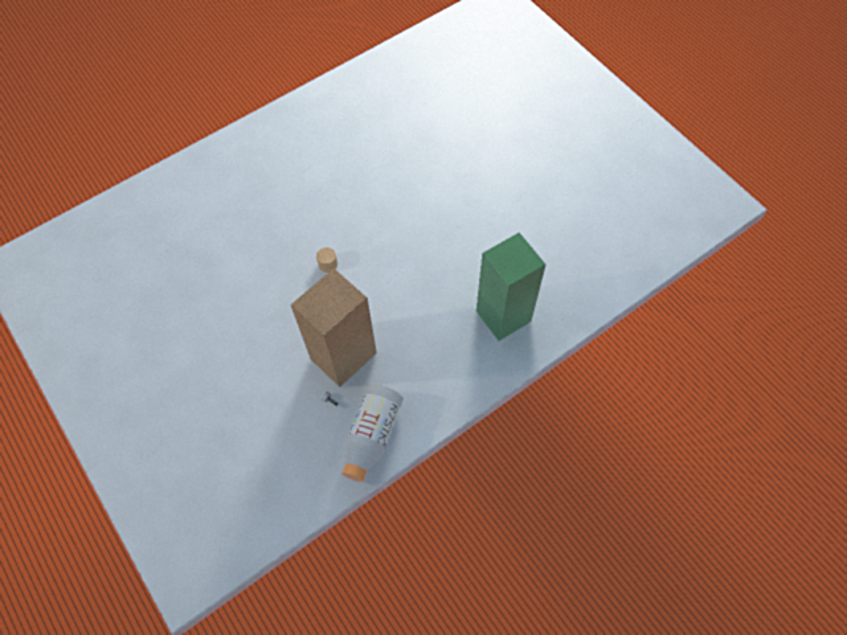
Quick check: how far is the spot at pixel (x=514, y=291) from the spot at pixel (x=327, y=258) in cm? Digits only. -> 30.6
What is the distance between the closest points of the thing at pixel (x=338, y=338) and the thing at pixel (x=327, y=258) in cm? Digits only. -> 9.5
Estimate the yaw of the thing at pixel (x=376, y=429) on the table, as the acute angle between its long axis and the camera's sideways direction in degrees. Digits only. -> 71
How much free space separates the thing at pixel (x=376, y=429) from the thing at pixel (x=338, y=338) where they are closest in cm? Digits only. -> 3.7
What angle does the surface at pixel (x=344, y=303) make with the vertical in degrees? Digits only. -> 90
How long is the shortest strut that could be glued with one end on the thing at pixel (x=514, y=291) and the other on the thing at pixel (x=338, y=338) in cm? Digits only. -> 15.7
